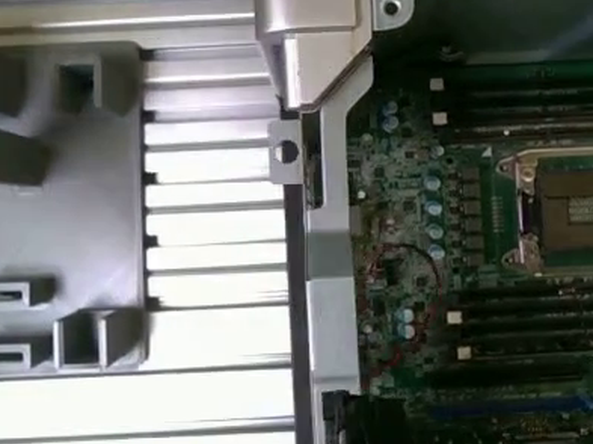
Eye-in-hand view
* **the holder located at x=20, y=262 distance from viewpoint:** 378 mm
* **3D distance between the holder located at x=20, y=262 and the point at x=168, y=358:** 110 mm
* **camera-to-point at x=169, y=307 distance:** 383 mm
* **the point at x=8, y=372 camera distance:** 386 mm
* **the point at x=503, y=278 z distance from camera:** 356 mm
